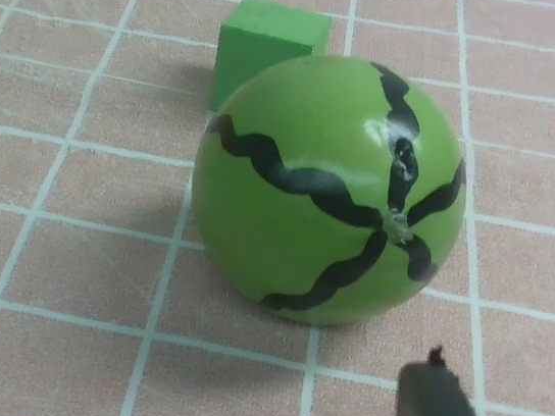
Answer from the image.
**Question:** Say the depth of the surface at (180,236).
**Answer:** about 303 millimetres

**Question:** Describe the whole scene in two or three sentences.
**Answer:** A round green object with wavy black stripes, like a toy watermelon, rests on a pinkish surface marked with a grid of pale lines. A bright green block sits behind it. A dark, blurry shape pokes in at the bottom edge of the view.

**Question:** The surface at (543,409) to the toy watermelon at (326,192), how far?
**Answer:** about 95 millimetres

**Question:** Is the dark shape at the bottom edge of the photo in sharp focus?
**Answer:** No, it looks blurry.

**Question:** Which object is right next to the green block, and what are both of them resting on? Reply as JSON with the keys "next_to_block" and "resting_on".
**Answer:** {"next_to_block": "toy watermelon", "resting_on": "pinkish surface with pale grid lines"}

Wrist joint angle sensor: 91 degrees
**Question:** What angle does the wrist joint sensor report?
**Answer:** The wrist joint sensor reports 91 degrees.

